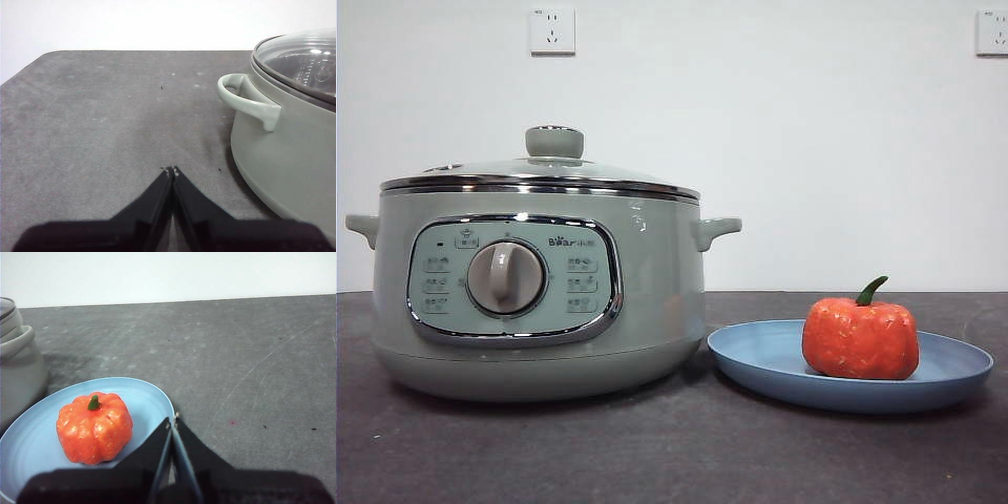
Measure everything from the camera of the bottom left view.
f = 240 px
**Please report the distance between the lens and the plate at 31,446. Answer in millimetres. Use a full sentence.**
By my estimate, the plate at 31,446 is 285 millimeters from the camera.

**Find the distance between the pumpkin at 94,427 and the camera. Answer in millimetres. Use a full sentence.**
Seen from the camera, the pumpkin at 94,427 lies at a depth of 230 millimeters.

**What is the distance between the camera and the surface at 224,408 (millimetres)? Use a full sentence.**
The picture puts the surface at 224,408 at a depth of 314 millimeters.

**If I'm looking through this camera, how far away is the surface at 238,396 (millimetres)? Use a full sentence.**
Looking through the camera, the surface at 238,396 is about 331 millimeters away.

